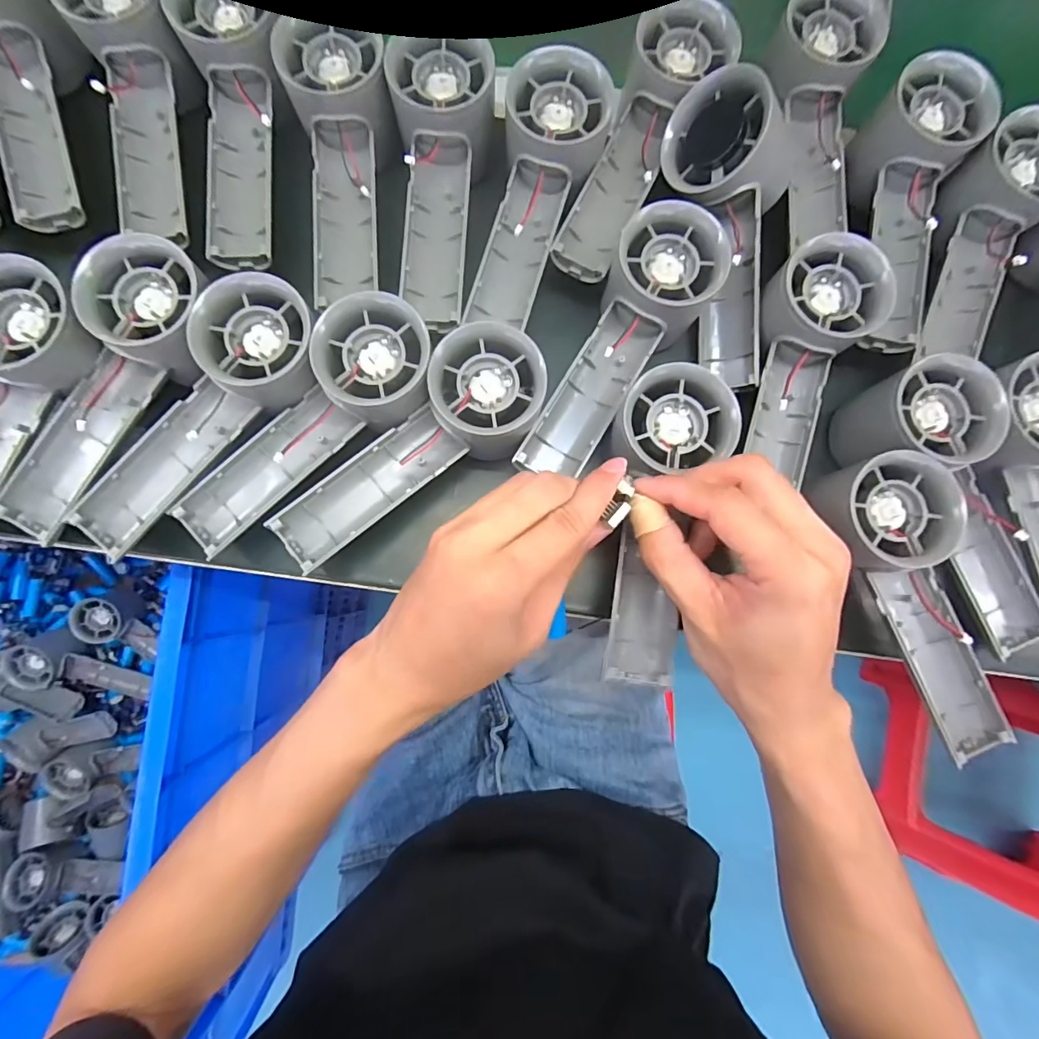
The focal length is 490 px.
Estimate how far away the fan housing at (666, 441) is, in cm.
24.9
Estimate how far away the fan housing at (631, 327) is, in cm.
27.4
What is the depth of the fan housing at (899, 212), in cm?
27.4
